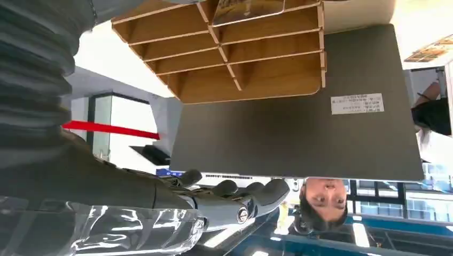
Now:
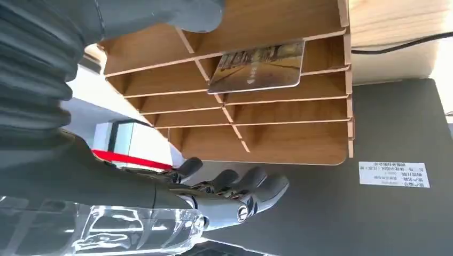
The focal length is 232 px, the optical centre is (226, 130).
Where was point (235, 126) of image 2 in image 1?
[229, 65]
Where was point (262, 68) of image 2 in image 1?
[254, 3]
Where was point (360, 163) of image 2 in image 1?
[332, 98]
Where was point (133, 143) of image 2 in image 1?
[113, 114]
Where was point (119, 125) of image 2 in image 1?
[97, 99]
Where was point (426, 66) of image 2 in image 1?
[386, 12]
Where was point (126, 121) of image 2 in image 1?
[103, 95]
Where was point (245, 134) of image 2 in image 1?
[237, 74]
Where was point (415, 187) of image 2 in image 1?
[373, 112]
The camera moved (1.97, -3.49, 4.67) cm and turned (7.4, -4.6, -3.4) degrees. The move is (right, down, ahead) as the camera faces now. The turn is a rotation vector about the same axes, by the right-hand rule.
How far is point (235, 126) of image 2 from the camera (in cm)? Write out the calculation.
Same point in image 1: (229, 65)
Lens distortion: small
Without the rotation = (229, 65) rotated by (-7.4, 4.6, 3.4) degrees = (250, 97)
Shift in y = 97 − 126 = -29 px
Pixels from centre = 97 − 130 = -33 px
Depth = (focal length × move down − pixels from centre × move ahead) / shift = (232 × (-3.49) − (-33) × 4.67) / (-29) = (-809.68 − (-154.11)) / (-29) = -655.57 / (-29) = 22.6 cm
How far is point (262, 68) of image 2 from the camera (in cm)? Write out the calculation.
Same point in image 1: (254, 3)
Lens distortion: small
Without the rotation = (254, 3) rotated by (-7.4, 4.6, 3.4) degrees = (277, 40)
Shift in y = 40 − 68 = -28 px
Pixels from centre = 40 − 130 = -90 px
Depth = (focal length × move down − pixels from centre × move ahead) / shift = (232 × (-3.49) − (-90) × 4.67) / (-28) = (-809.68 − (-420.3)) / (-28) = -389.38 / (-28) = 13.9 cm
